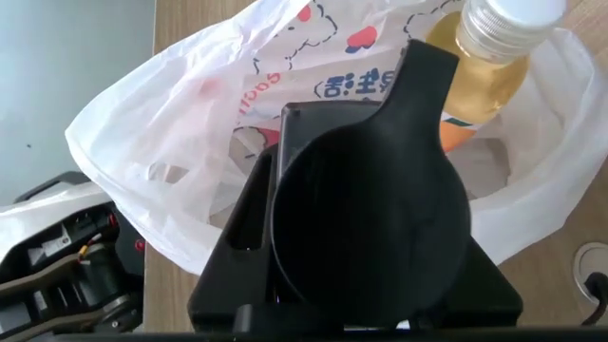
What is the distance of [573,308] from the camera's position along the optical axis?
25.9 centimetres

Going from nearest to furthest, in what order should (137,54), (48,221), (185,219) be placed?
(185,219) → (48,221) → (137,54)

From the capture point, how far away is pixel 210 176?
26.3 centimetres

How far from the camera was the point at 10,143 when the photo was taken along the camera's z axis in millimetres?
1059

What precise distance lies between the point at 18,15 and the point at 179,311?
162.8 centimetres

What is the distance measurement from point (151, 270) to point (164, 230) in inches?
4.09

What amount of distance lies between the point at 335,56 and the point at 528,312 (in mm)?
271

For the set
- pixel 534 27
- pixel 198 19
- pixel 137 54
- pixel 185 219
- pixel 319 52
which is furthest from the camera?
pixel 137 54

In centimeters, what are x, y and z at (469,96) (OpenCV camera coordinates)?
(9.0, -3.9, 17.0)

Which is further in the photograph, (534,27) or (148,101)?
(148,101)

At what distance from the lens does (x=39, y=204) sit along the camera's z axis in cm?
80.0

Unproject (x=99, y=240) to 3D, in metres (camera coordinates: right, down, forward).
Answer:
(-0.516, 0.183, 0.758)

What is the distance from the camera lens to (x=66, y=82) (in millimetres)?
1142

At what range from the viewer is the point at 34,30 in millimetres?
1210

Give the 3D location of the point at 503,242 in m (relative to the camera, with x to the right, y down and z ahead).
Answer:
(0.134, 0.051, 0.208)

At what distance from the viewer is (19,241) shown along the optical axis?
749 millimetres

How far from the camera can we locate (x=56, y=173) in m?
1.04

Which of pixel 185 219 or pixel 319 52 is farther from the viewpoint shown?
pixel 319 52

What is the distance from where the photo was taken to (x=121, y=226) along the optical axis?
749 mm

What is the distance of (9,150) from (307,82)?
50.78 inches

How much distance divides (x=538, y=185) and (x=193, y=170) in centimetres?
25.1

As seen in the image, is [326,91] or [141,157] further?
[326,91]

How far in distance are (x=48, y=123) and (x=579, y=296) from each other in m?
1.45
